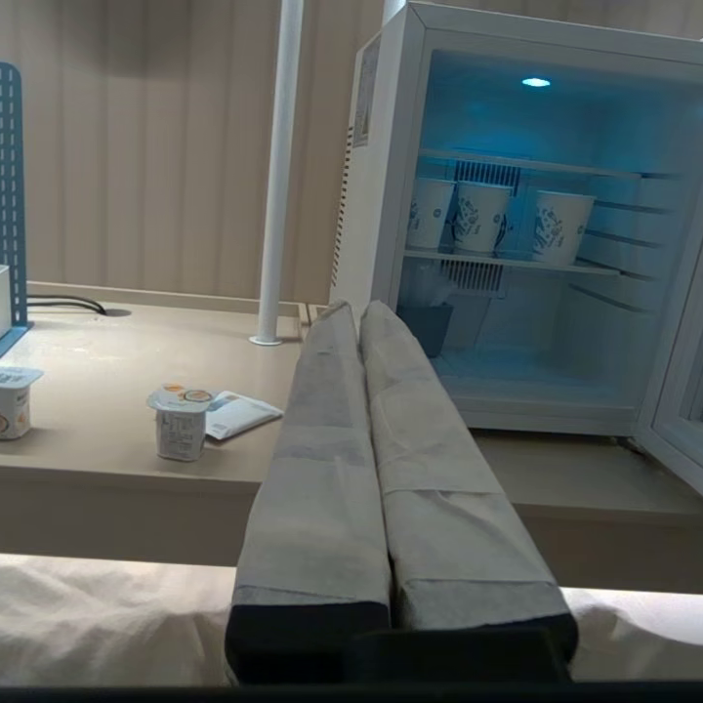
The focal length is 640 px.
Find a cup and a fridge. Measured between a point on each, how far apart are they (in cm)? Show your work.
Cup: at (563, 208), depth ≈ 79.7 cm
Fridge: at (629, 232), depth ≈ 80.2 cm
Gap in the image plane ≈ 9.0 cm
Depth gap = 80.2 − 79.7 = 0.5 cm
Distance = √(gap in the image plane² + depth gap²) = √(9.0² + 0.5²) = 9.0 cm
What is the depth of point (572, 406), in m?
0.779
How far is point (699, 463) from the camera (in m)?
0.673
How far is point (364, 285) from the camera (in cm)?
74.2
